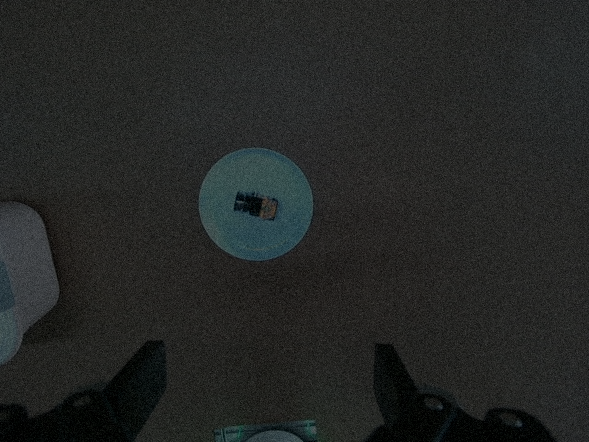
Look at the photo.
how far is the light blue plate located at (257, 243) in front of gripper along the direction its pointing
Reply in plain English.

445 millimetres more.

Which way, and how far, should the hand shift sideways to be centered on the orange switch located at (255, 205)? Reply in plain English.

Close to 51 millimetres to the left.

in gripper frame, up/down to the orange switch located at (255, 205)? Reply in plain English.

Roughly 39 millimetres up.

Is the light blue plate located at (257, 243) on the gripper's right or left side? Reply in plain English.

I'd say left.

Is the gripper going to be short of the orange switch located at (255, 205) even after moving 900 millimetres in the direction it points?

nope

